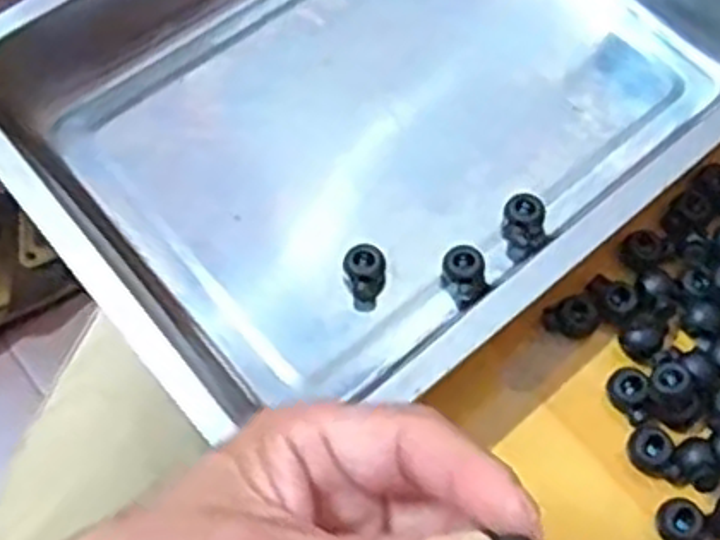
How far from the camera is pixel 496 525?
8.75 inches

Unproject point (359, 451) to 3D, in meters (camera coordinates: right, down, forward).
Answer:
(0.000, 0.045, 0.249)

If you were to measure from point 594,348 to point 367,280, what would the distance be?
3.82 inches

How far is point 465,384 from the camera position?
0.40 metres

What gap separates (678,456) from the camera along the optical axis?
370 millimetres

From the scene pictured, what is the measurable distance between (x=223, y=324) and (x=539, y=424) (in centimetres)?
13.4

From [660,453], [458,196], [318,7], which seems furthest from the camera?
[318,7]

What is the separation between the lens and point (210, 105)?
46.2 centimetres

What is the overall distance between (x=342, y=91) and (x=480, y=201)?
8.6 centimetres

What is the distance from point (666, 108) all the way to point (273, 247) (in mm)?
192

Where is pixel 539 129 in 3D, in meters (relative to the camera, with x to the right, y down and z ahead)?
(0.082, -0.064, 0.443)

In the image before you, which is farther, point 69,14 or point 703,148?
point 69,14

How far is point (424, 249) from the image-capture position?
42.3 cm

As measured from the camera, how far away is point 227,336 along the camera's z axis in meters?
0.41

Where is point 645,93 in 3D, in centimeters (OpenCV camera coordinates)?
(13.4, -8.3, 45.0)

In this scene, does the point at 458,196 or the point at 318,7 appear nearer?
the point at 458,196

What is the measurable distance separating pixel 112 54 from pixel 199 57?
0.132ft

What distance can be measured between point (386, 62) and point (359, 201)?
0.07 metres

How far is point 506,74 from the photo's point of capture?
1.483 ft

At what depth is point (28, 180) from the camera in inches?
15.48

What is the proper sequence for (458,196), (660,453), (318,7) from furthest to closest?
(318,7) → (458,196) → (660,453)

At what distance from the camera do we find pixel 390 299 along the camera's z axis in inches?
16.36

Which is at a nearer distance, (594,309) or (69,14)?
(594,309)
